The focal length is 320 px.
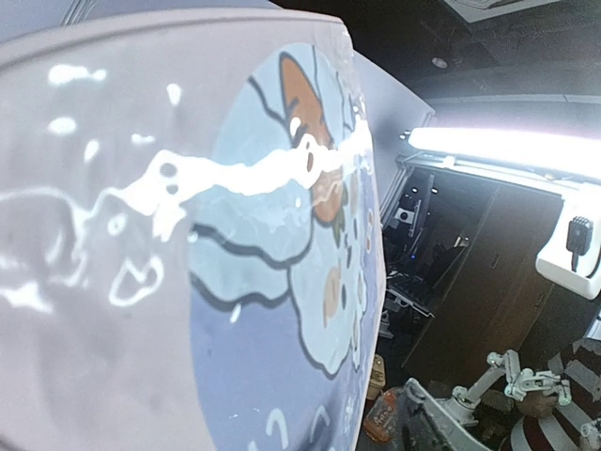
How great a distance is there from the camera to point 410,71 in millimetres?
2767

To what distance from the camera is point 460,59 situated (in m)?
2.187

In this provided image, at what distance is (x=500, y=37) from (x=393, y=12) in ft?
2.881

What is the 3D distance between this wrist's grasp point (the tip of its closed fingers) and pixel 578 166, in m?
0.530

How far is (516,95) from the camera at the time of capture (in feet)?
7.236

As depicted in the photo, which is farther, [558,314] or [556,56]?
[558,314]

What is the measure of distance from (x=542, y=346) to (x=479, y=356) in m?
0.757

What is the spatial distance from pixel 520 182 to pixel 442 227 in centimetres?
308.9

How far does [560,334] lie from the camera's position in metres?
2.307

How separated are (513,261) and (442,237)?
960 millimetres

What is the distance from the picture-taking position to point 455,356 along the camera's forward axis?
2663 millimetres

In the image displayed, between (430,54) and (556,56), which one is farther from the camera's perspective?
(430,54)

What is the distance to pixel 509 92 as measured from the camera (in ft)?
7.292

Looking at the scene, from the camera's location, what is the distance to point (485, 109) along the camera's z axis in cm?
260.6

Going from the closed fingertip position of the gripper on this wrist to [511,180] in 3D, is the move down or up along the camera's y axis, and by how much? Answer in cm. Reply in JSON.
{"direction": "up", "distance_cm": 15.6}

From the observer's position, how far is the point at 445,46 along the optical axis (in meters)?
2.138

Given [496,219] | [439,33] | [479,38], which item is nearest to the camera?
[479,38]

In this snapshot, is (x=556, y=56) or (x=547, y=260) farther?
(x=556, y=56)

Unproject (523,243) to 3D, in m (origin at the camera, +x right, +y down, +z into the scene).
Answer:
(1.957, 0.078, 2.430)

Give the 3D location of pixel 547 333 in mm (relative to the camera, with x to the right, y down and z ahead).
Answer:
(2363, 970, 2424)

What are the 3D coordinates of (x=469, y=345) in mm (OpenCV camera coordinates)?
(1505, 1033, 2592)

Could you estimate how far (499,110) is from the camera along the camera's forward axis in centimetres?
245.6

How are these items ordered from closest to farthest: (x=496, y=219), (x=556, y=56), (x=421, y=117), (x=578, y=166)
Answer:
(x=578, y=166)
(x=421, y=117)
(x=556, y=56)
(x=496, y=219)

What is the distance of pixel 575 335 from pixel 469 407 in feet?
7.756

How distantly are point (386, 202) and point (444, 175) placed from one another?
0.723 ft

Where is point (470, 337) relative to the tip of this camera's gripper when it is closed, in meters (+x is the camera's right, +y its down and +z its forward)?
(1.523, 0.910, 2.510)
